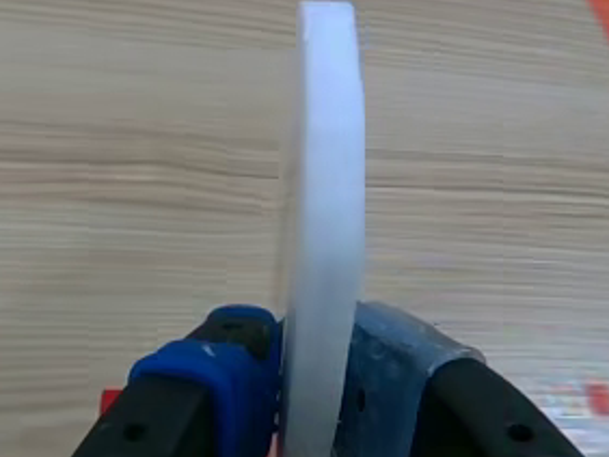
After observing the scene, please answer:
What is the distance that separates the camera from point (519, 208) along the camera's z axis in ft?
0.978

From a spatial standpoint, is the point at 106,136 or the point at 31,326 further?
the point at 106,136

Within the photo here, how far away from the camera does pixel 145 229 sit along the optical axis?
9.85 inches

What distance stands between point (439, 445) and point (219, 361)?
35mm

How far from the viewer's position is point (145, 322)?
228 mm

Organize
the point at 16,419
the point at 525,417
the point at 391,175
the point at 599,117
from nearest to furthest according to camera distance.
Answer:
the point at 525,417, the point at 16,419, the point at 391,175, the point at 599,117

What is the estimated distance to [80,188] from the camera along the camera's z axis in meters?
0.255

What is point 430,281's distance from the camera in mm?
264

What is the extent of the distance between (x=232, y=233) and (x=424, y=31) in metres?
0.148

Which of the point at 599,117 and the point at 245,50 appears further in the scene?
the point at 599,117

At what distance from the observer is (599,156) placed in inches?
12.94

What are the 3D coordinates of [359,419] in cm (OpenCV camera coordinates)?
(0.8, 3.0, 13.2)

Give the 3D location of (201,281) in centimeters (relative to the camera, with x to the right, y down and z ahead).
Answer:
(-3.0, 1.5, 24.2)

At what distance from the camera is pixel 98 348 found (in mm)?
218

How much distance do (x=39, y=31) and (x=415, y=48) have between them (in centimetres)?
14.5

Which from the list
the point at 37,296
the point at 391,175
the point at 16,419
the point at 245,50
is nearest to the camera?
the point at 16,419

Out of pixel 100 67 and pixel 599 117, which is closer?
pixel 100 67

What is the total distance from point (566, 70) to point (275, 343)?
0.857ft

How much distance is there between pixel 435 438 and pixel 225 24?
24.5 centimetres

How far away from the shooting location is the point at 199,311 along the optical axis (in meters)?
0.235

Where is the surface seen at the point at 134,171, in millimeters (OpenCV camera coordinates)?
(-53, -18, 265)

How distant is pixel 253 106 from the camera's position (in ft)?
0.987
